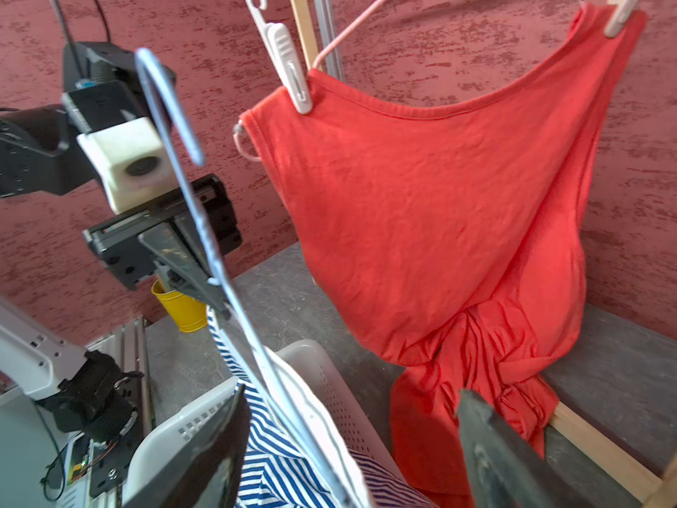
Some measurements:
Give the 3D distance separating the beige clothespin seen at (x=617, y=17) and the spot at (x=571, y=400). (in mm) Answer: roughly 429 mm
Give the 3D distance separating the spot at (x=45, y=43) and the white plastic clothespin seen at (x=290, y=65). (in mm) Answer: roughly 625 mm
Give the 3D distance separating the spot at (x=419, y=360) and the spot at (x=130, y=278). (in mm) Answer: roughly 378 mm
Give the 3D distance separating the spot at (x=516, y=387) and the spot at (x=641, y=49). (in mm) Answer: roughly 421 mm
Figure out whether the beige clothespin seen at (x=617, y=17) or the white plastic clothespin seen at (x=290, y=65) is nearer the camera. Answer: the white plastic clothespin
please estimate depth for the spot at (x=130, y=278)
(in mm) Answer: roughly 235 mm
